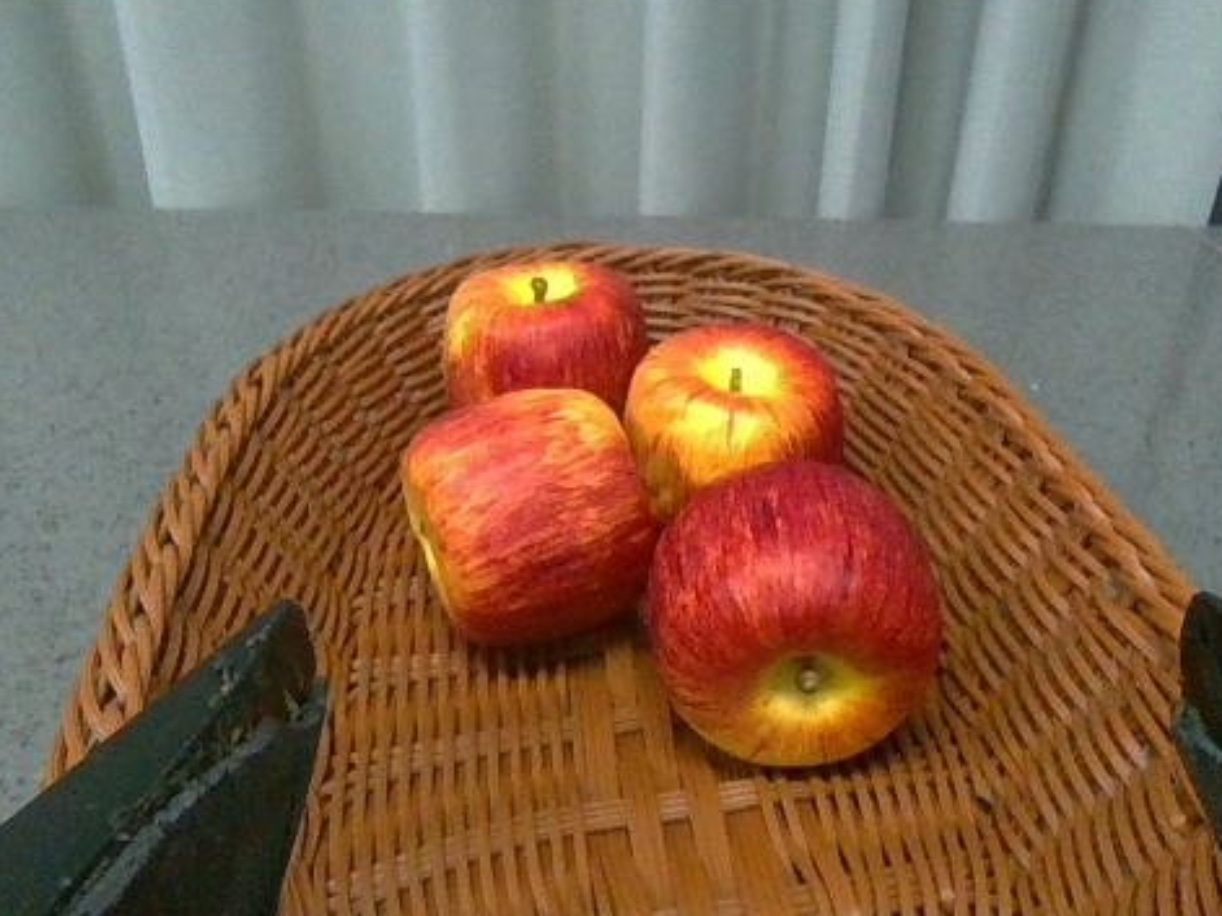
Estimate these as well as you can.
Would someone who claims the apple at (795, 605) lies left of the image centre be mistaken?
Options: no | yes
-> yes
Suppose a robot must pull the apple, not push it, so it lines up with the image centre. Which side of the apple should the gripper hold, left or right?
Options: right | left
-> left
